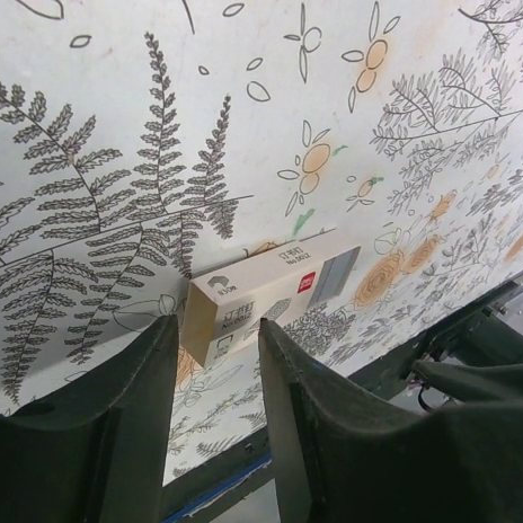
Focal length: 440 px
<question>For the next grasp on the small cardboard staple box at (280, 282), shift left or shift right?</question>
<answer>right</answer>
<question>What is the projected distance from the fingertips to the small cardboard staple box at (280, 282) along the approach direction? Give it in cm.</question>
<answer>1.7</answer>
